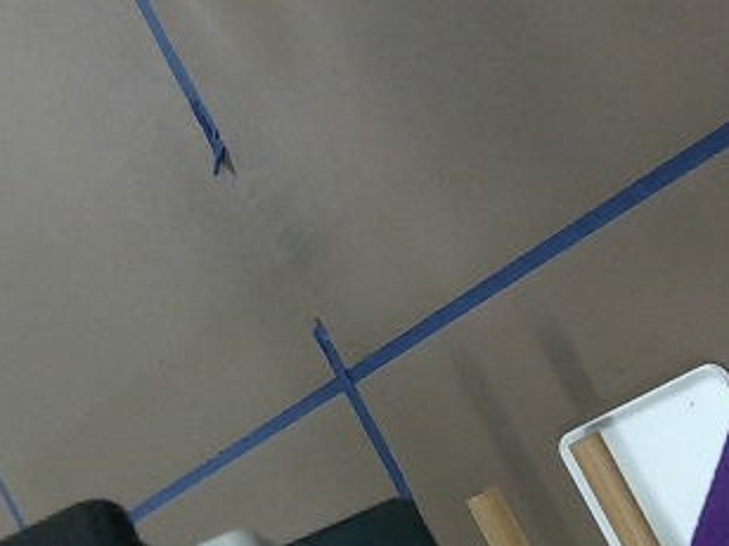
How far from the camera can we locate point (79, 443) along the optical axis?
2.864ft

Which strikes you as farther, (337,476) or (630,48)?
(337,476)

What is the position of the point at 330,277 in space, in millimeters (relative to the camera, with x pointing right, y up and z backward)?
(-20, -3, -674)

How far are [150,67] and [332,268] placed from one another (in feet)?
0.608

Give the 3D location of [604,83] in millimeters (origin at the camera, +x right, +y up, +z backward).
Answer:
(118, 93, -537)

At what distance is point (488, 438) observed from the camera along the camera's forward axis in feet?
2.040

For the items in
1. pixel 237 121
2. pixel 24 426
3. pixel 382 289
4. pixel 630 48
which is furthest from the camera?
pixel 24 426

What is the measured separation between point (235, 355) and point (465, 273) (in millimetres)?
200

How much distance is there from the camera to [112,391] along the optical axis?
2.729 ft

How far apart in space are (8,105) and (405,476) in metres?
0.409

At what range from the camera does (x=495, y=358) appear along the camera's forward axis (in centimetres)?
60.8

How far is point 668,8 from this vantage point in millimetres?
510

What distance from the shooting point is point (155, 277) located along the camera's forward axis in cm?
77.7

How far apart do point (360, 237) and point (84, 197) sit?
24.9 centimetres

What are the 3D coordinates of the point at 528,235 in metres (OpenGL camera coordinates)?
(0.087, 0.020, -0.579)

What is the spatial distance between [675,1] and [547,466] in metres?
0.255

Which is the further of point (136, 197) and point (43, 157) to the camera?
point (43, 157)

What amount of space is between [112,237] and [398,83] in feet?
0.907

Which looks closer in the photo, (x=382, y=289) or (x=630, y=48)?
(x=630, y=48)

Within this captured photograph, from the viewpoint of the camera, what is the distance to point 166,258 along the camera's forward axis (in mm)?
764

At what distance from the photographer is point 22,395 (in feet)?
2.969

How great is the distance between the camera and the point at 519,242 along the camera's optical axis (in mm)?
585

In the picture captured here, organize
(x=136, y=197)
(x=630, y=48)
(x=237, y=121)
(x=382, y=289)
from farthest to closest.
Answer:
(x=136, y=197)
(x=237, y=121)
(x=382, y=289)
(x=630, y=48)
